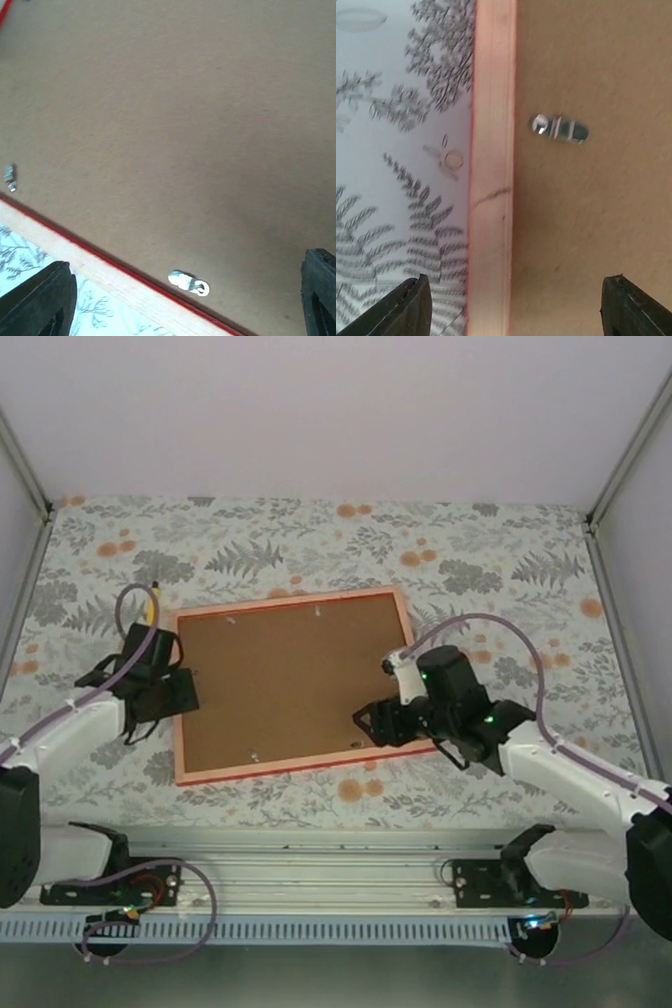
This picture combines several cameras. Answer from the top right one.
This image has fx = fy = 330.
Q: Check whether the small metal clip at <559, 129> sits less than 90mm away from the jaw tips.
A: Yes.
